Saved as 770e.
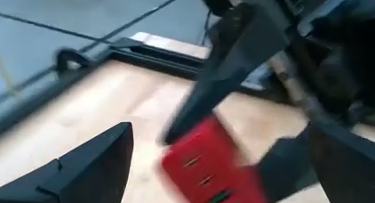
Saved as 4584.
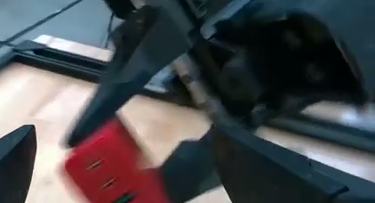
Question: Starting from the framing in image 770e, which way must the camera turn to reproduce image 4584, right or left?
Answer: Right

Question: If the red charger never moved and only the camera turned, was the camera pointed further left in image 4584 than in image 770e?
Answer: No

